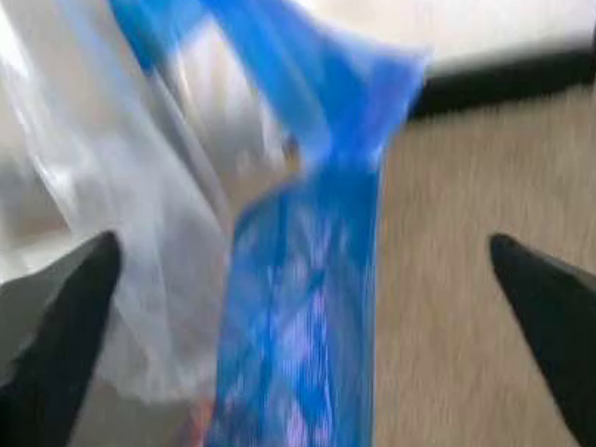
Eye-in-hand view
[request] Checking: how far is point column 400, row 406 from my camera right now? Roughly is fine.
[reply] Its depth is about 15 in.
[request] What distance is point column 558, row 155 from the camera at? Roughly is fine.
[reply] Maybe 20 in.
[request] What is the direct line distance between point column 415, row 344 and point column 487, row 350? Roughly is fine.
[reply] Somewhere around 2 in.
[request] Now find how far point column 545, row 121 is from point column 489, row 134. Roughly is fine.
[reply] Roughly 2 in.
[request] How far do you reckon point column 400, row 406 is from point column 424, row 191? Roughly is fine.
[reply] I'd say 7 in.
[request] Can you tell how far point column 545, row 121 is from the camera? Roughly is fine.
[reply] About 21 in.
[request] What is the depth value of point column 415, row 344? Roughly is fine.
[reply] The depth is 16 in.
